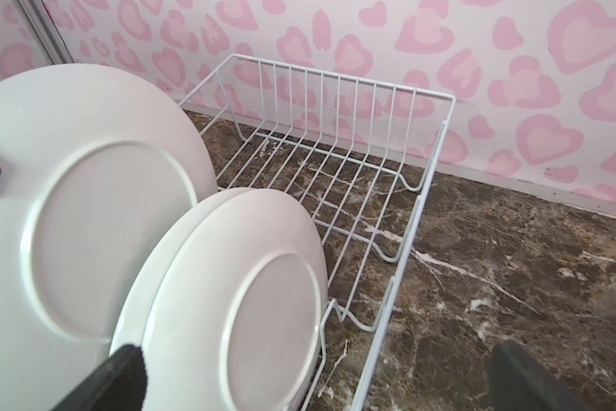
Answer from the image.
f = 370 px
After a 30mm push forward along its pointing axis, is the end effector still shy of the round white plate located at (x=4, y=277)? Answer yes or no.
yes
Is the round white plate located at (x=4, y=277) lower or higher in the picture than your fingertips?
higher
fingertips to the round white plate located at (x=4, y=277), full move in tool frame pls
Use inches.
5.9in to the left, 1.6in down, 2.7in forward
